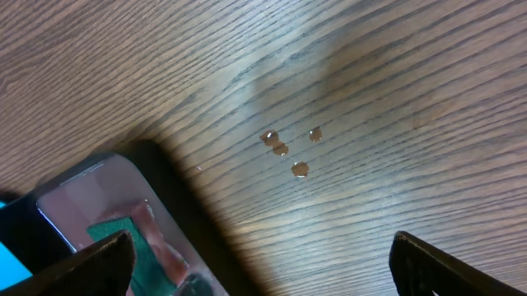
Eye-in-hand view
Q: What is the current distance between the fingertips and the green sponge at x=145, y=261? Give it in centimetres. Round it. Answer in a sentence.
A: I estimate 20 cm.
